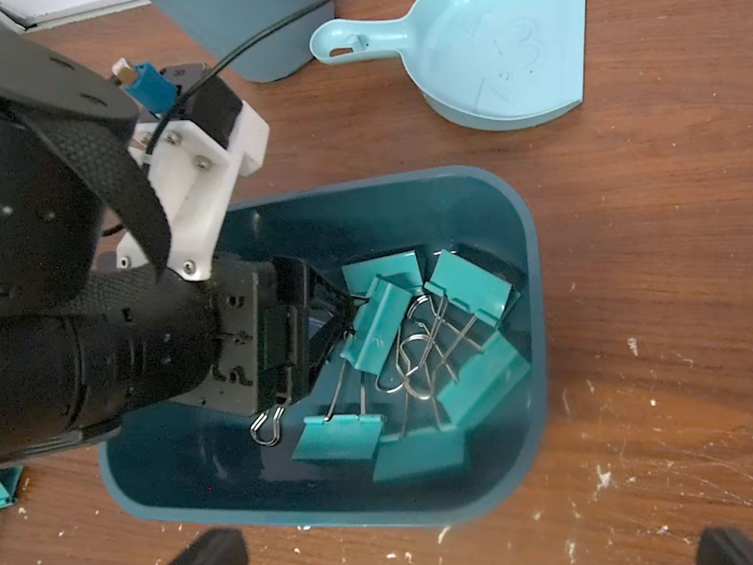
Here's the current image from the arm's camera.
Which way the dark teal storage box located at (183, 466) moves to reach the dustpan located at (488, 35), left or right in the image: right.
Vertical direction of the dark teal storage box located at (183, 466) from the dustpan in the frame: down
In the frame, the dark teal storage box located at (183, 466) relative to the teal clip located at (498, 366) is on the left.
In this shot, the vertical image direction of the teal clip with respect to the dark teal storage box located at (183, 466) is up.
